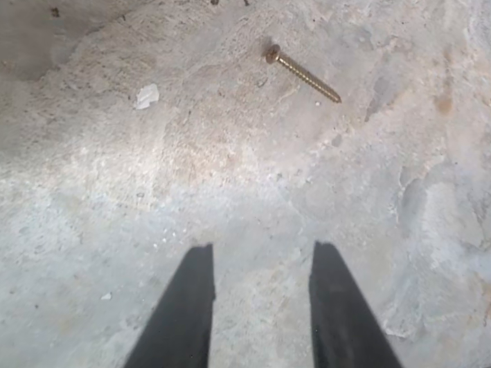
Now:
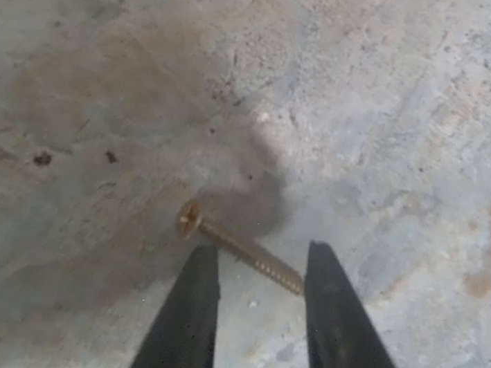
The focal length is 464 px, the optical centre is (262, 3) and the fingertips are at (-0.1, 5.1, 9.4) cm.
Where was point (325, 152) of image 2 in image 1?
[351, 8]
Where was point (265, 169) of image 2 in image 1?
[321, 16]
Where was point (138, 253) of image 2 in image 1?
[259, 63]
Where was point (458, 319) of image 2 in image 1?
[433, 129]
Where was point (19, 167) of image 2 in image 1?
[203, 5]
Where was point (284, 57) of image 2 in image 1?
out of view
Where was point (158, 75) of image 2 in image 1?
out of view
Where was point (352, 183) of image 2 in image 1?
[366, 28]
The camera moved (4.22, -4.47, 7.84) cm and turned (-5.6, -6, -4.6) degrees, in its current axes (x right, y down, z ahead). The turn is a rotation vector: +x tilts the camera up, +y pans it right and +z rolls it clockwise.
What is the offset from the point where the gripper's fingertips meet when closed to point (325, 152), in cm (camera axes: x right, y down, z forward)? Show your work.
Same point in image 1: (351, 8)
Lens distortion: small
With the camera's turn undone = (351, 8) rotated by (5.6, 6, 4.6) degrees = (404, -29)
Shift in y = -29 - 152 = -181 px
Pixels from centre = -29 - 3 = -32 px
Depth = (focal length · move down - pixels from centre · move ahead) / shift = (464 · (-4.47) - (-32) · 7.84) / (-181) = (-2074.08 - (-250.88)) / (-181) = -1823.2 / (-181) = 10.1 cm
Right of the camera ≈ 1.4 cm
Down from the camera ≈ 3.0 cm
Offset = (right, down, depth) - fingertips = (1.4, 3.0, 10.1) - (-0.1, 5.1, 9.4) = (1.5, -2.1, 0.7) cm
Between the fingers? no
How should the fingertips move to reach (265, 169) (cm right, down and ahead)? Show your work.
Same point in image 1: (321, 16)
Lens distortion: small
With the camera's turn undone = (321, 16) rotated by (5.6, 6, 4.6) degrees = (372, -23)
Shift in y = -23 - 169 = -192 px
Pixels from centre = -23 - 3 = -26 px
Depth = (focal length · move down - pixels from centre · move ahead) / shift = (464 · (-4.47) - (-26) · 7.84) / (-192) = (-2074.08 - (-203.84)) / (-192) = -1870.24 / (-192) = 9.7 cm
Right of the camera ≈ 0.1 cm
Down from the camera ≈ 3.3 cm
Offset = (right, down, depth) - fingertips = (0.1, 3.3, 9.7) - (-0.1, 5.1, 9.4) = (0.2, -1.8, 0.3) cm
Between the fingers? maybe
